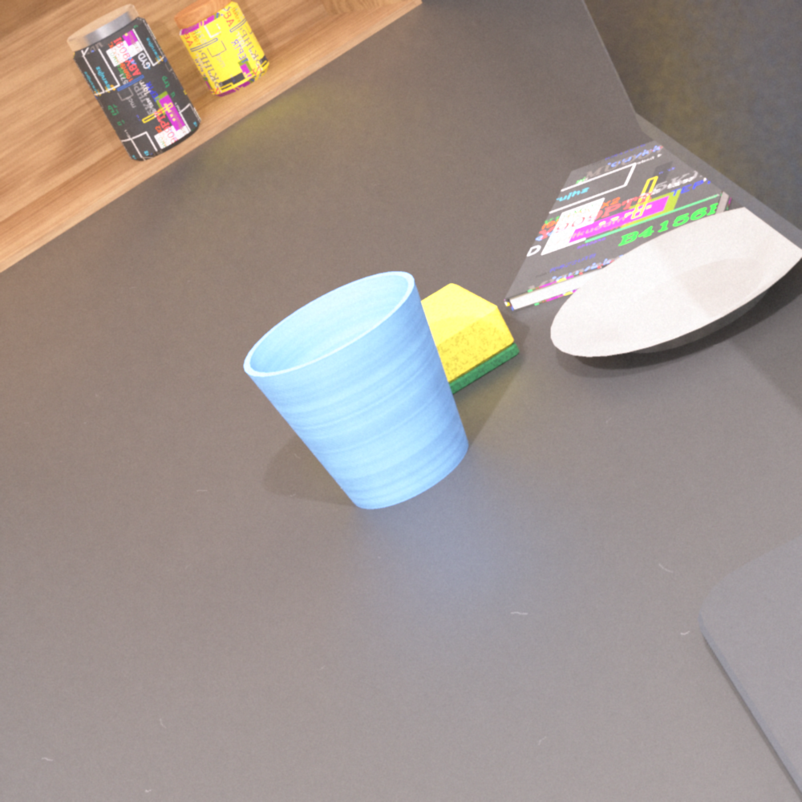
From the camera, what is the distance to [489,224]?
3.870ft

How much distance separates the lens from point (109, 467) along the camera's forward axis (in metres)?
1.115

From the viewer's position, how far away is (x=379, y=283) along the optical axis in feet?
2.915

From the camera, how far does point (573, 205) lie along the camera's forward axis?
109.7cm

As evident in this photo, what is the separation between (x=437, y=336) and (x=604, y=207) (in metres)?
0.178

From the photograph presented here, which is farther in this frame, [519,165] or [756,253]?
[519,165]

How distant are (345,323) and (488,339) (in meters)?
0.086

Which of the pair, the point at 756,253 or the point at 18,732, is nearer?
the point at 18,732

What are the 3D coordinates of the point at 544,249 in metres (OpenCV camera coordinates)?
(0.084, -0.088, 1.052)

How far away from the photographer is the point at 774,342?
0.819m

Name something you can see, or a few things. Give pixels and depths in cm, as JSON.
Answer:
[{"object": "plate", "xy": [675, 287], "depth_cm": 92.1}]

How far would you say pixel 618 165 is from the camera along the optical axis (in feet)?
3.686

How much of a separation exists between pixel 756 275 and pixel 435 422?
6.92 inches

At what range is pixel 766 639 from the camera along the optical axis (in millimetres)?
599

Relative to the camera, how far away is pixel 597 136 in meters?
1.236

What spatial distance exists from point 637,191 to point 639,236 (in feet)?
0.250

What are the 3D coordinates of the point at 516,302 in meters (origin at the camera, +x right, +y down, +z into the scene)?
(0.064, -0.055, 1.013)

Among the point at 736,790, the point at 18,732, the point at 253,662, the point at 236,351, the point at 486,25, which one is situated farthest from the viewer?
the point at 486,25
